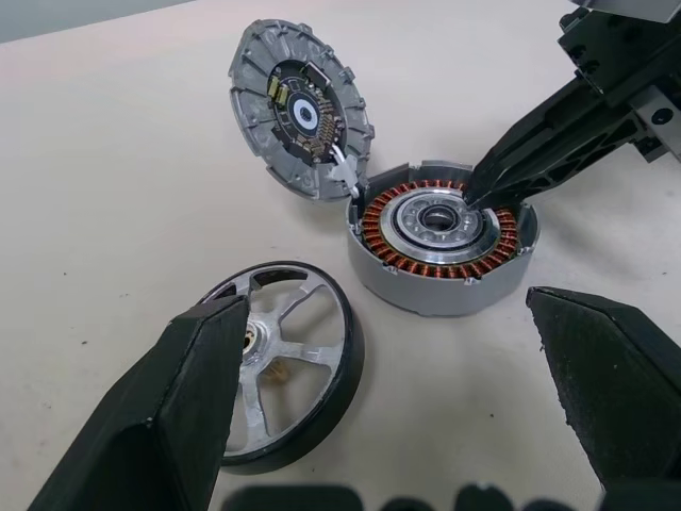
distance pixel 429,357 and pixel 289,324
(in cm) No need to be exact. 6 centimeters
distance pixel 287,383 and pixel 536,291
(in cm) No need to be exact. 11 centimeters
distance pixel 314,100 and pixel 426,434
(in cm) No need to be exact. 16 centimeters
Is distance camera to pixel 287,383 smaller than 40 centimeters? yes
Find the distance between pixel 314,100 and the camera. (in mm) 215 millimeters
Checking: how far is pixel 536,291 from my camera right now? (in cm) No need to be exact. 10 centimeters
